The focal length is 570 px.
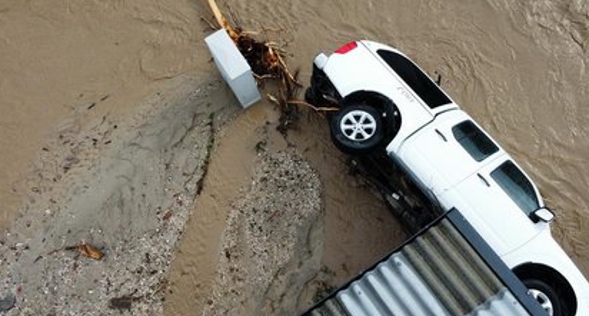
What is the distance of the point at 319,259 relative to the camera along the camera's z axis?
26.5ft

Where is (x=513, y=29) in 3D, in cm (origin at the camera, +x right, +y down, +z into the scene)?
(383, -225, 949)

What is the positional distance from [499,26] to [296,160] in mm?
4326

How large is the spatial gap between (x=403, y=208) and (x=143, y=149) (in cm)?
410

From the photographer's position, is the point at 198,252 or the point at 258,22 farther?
the point at 258,22

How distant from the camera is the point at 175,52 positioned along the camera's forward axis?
9.82 metres

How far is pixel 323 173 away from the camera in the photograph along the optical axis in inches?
339

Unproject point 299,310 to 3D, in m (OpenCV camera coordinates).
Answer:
(0.08, 2.09, 7.81)

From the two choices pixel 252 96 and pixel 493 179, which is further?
pixel 252 96

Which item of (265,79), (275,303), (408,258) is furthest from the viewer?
(265,79)

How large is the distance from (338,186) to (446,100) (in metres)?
2.07

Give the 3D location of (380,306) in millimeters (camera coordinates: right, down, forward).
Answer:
(838, 1433, 5412)

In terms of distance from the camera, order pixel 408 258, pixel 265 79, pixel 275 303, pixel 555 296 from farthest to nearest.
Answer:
pixel 265 79
pixel 275 303
pixel 555 296
pixel 408 258

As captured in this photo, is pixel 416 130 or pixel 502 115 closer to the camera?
pixel 416 130

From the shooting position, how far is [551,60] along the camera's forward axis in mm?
9216

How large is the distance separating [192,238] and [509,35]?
6235 mm

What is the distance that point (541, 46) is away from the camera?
9.32 metres

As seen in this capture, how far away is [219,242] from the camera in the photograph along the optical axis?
826 centimetres

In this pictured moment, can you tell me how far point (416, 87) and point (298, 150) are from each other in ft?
6.87

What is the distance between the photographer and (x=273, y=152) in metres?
8.80

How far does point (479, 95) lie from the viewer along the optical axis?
29.9 feet

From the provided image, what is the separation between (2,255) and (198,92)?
3628 mm

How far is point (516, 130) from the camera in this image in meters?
8.86
